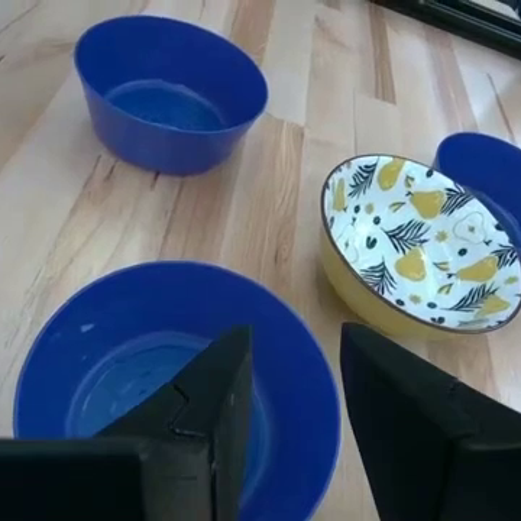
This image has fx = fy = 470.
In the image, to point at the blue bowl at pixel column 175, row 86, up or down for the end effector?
up
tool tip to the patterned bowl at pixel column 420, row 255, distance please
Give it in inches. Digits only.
8.7
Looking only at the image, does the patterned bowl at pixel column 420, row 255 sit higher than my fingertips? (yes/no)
yes
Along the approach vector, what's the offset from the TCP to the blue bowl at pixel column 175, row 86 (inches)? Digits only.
11.1
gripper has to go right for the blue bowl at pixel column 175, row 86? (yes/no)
no
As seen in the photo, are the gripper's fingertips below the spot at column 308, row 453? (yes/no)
no
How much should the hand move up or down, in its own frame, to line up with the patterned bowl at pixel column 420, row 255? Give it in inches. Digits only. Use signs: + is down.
1.7
